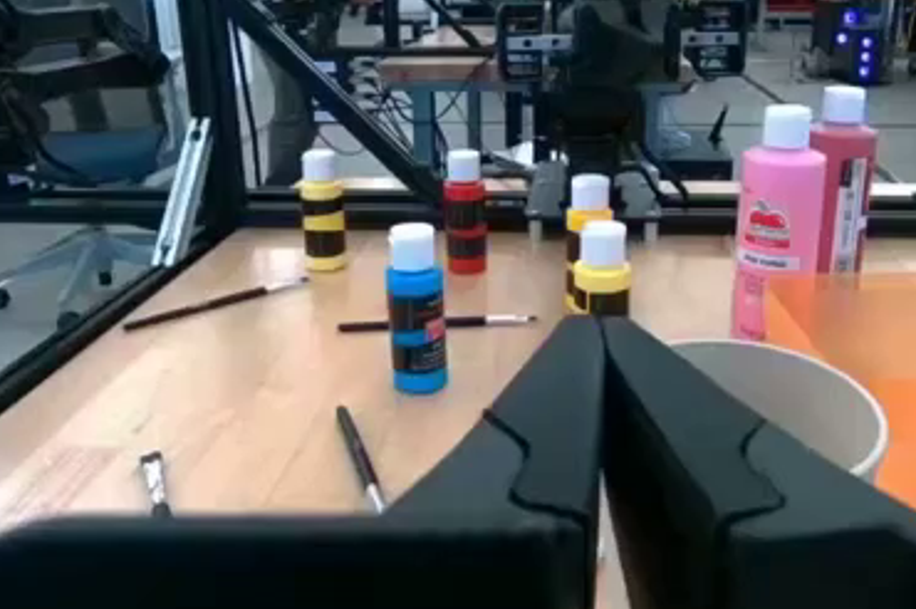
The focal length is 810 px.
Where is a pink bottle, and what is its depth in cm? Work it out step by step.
Pixel: (783, 167)
Edge pixels: (740, 220), (821, 226)
Apparent span = √((821 − 740)² + (226 − 220)²) = 81 px
Real span ≈ 4.9 cm
Depth = focal length × real span / apparent span = 810 × 4.9 / 81 = 49.0 cm
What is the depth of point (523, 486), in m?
0.06
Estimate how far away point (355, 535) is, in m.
0.04
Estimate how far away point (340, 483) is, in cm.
40.4
